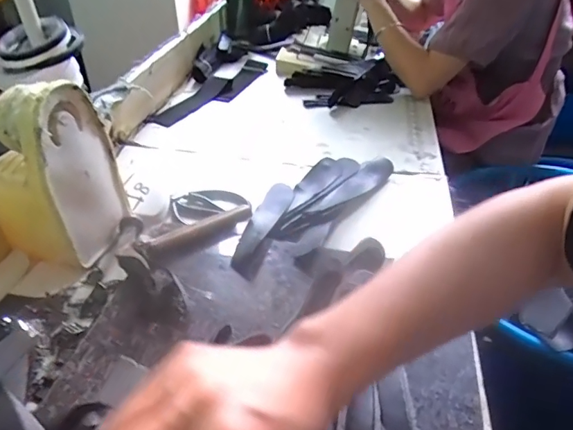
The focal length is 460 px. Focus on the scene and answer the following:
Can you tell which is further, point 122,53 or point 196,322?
point 122,53

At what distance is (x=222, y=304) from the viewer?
1.541 feet

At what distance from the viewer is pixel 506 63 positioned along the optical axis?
91.4 centimetres

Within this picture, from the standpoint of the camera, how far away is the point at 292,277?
499 mm

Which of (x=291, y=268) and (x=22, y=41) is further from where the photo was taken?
(x=22, y=41)

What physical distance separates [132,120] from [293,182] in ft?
1.068

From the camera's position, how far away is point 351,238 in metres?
0.597

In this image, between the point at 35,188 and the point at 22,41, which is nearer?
the point at 35,188

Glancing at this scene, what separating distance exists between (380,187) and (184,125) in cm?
38.3

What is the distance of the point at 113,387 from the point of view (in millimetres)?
341

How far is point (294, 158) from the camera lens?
733 millimetres

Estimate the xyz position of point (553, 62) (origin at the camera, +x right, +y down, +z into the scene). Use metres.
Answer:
(0.520, -0.295, 0.900)

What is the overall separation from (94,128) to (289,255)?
25.9 centimetres

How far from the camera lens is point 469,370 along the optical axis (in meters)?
0.413

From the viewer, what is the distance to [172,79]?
3.112 ft

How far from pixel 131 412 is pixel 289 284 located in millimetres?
279

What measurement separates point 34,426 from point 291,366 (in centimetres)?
20.0

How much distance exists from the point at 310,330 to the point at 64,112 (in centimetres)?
35.3

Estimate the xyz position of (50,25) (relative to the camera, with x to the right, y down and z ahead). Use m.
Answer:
(-0.309, -0.248, 0.603)

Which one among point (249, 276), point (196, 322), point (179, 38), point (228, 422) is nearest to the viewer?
point (228, 422)

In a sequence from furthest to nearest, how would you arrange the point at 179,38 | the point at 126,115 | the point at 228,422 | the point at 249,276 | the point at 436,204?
the point at 179,38 > the point at 126,115 > the point at 436,204 > the point at 249,276 > the point at 228,422

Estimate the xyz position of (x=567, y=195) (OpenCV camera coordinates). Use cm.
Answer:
(18.8, -1.3, 31.0)

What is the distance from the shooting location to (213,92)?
95.4 cm
